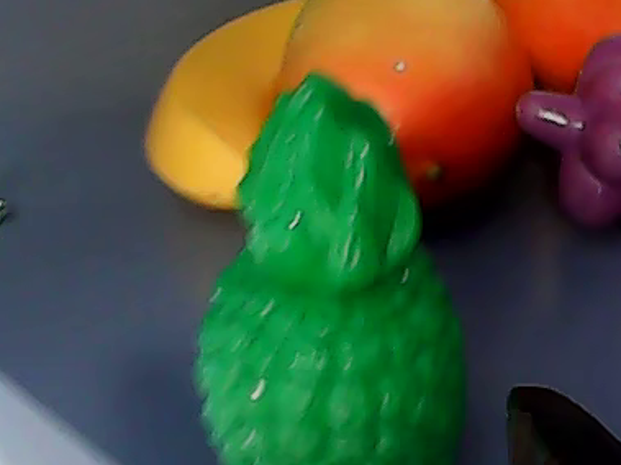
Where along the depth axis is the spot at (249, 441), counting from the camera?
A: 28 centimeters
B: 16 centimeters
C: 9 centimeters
B: 16 centimeters
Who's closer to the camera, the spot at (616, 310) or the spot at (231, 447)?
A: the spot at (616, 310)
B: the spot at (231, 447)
B: the spot at (231, 447)
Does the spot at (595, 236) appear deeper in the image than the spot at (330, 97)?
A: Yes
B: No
A: Yes
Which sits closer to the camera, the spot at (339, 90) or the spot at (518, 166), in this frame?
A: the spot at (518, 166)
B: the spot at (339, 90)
B: the spot at (339, 90)
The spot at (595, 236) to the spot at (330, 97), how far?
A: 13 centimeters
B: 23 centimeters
A: 13 centimeters
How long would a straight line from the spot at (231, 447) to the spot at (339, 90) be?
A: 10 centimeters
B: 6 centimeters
B: 6 centimeters
